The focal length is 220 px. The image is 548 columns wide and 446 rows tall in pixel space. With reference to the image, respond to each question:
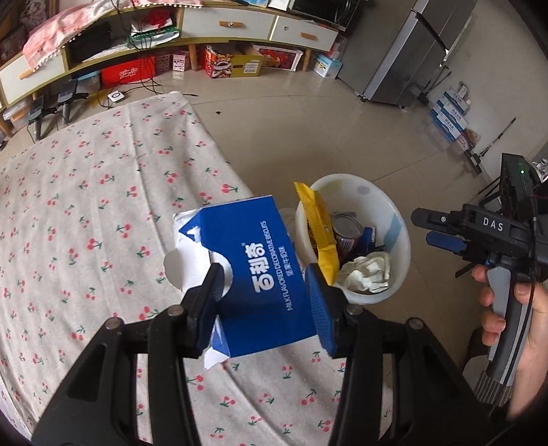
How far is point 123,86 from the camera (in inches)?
27.23

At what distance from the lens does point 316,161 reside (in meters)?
0.787

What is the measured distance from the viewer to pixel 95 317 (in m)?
0.128

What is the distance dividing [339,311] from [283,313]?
0.033 m

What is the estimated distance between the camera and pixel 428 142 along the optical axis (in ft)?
4.670

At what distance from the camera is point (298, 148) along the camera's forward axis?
0.787 m

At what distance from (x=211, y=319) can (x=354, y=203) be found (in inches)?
12.73

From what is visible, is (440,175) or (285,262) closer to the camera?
(285,262)

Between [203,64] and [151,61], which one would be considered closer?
[151,61]

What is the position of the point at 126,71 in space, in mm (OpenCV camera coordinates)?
(-692, -717, 656)

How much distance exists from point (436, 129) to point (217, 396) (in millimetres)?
2860

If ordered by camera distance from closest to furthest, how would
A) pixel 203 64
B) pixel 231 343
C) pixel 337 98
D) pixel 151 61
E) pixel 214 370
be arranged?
pixel 231 343 < pixel 214 370 < pixel 151 61 < pixel 203 64 < pixel 337 98

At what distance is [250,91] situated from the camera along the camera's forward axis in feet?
2.950

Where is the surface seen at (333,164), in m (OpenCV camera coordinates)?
(0.234, -0.227, 0.808)

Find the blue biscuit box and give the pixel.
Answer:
(262, 272)

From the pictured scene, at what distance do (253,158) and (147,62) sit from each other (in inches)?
30.17

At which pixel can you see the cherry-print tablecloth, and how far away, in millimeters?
(79, 212), 160 millimeters

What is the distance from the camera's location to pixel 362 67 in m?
1.120

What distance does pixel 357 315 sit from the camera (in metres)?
0.070
